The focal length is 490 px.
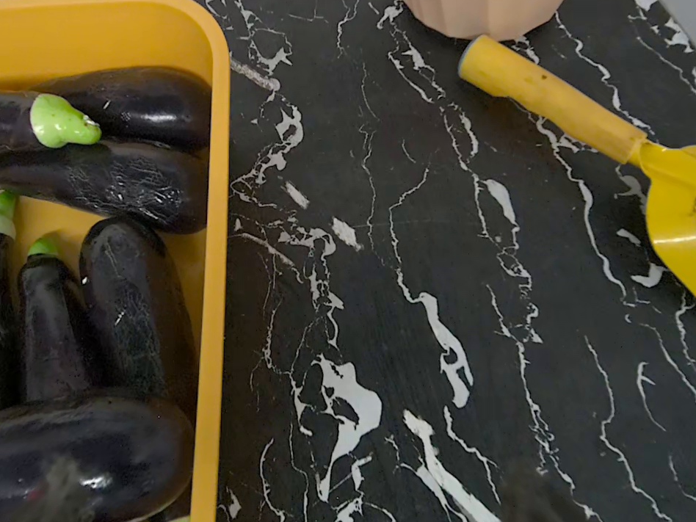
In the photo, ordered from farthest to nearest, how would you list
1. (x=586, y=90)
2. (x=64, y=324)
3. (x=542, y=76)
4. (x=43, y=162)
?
1. (x=586, y=90)
2. (x=542, y=76)
3. (x=43, y=162)
4. (x=64, y=324)

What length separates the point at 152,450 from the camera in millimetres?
163

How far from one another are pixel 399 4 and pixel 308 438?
0.836ft

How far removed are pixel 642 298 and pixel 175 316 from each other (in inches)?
8.81

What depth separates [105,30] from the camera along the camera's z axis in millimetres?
241

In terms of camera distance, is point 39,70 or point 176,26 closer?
point 176,26

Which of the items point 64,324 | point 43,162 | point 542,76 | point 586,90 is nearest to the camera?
point 64,324

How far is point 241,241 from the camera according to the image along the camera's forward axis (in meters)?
0.266

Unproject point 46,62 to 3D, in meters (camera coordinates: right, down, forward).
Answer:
(-0.171, -0.105, 0.252)

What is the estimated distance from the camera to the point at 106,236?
0.726 ft

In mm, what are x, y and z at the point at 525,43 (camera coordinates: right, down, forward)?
(108, -127, 309)

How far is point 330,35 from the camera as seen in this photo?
1.019 ft

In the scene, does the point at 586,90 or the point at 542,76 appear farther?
the point at 586,90

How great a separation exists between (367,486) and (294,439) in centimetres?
3.7

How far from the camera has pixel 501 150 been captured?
28.4 centimetres

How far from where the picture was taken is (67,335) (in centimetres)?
21.5

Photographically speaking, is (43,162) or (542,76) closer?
(43,162)

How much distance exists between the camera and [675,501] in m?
0.234

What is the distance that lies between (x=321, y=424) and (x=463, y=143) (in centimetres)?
16.2

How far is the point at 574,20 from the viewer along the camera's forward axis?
316 mm

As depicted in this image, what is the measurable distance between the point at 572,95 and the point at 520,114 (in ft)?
0.109

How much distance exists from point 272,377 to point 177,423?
0.079 metres

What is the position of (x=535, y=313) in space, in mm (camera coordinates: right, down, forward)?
(90, 22, 257)
